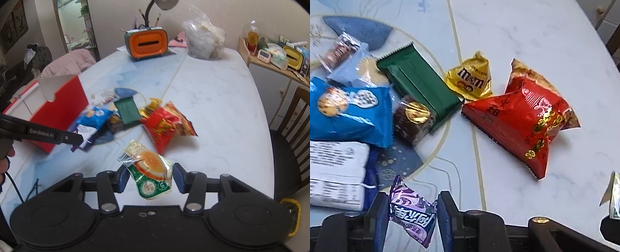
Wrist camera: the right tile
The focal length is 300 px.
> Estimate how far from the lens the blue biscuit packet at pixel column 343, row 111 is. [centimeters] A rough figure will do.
23
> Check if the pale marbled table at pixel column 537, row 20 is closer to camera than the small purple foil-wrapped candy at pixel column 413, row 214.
no
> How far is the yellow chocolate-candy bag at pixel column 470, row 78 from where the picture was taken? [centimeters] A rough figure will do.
32
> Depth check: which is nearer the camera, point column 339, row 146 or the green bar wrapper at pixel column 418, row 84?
point column 339, row 146
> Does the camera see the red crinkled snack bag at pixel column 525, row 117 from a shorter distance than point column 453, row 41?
yes
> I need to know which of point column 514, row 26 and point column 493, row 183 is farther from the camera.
point column 514, row 26
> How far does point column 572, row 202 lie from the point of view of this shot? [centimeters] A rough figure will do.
30
